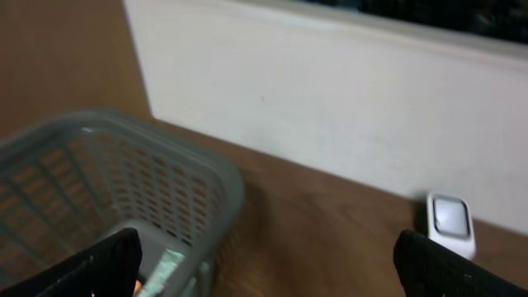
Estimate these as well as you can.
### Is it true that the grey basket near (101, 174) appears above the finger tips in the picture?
Yes.

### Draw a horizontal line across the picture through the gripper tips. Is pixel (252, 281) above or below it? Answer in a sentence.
Pixel (252, 281) appears below the gripper tips in the picture.

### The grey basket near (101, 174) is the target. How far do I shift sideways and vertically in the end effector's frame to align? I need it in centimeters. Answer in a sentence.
It's 27.4 centimeters left and 16.2 centimeters down in the gripper's frame.

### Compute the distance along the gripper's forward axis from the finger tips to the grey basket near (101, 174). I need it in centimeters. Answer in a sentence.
It's 30.9 centimeters.

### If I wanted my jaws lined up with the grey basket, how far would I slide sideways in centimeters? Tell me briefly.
27.4 centimeters left, more or less.

